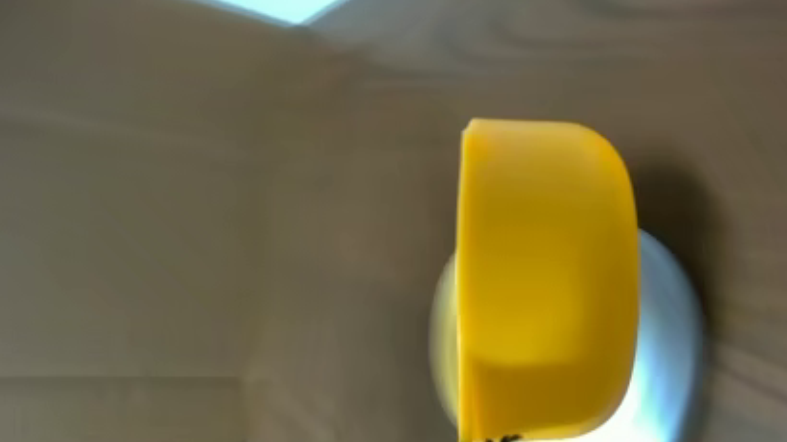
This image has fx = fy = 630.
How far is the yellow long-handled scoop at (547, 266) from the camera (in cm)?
11.6
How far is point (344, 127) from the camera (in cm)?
80.3
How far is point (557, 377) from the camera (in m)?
0.105
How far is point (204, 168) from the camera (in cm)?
99.0
